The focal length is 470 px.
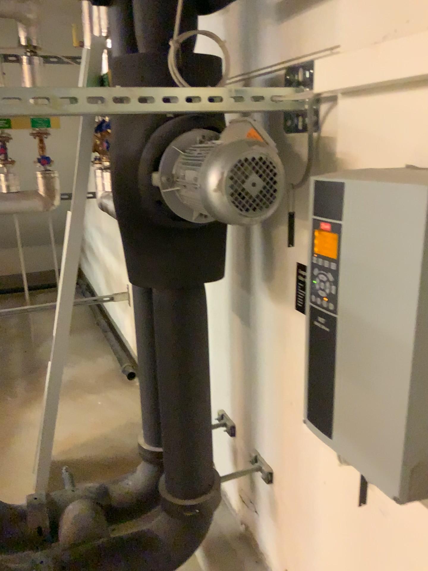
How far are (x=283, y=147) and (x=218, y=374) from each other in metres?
0.98

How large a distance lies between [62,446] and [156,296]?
166 centimetres

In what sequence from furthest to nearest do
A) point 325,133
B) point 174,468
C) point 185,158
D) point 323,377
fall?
point 174,468
point 325,133
point 185,158
point 323,377

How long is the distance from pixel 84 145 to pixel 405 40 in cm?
137

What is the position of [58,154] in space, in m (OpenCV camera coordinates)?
(-1.28, -1.03, 3.89)

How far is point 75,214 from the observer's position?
6.70 feet

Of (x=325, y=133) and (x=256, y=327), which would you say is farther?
(x=256, y=327)

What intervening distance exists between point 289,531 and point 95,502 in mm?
656

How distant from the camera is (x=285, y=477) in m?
1.44

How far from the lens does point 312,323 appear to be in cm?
73

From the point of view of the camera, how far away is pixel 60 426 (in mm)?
2684

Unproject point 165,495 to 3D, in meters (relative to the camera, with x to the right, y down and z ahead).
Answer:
(-0.15, 0.66, 1.45)

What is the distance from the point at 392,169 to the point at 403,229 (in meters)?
0.13

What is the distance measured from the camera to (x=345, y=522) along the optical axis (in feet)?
3.52

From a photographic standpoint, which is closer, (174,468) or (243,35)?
(243,35)

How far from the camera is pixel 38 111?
3.03 feet

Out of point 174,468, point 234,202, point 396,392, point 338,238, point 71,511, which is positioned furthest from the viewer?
point 71,511

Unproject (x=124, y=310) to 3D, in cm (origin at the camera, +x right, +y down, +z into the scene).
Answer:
(-65, 23, 348)

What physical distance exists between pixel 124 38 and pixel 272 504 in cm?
145

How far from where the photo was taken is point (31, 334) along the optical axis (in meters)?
3.96

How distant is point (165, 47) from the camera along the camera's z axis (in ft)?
3.44

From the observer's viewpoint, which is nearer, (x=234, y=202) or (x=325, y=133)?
(x=234, y=202)

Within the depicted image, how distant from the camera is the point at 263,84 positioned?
1203 millimetres
